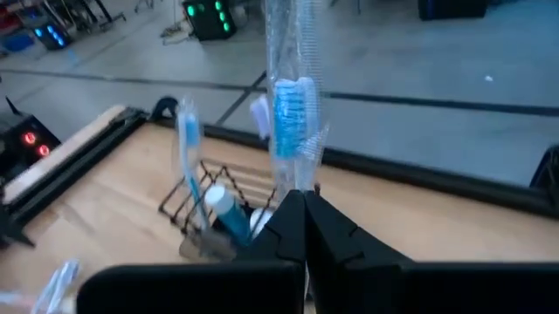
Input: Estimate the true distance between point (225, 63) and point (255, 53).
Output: 31 centimeters
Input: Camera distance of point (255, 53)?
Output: 281 centimeters
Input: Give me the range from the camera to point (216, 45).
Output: 326 centimeters
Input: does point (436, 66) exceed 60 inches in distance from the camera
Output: yep
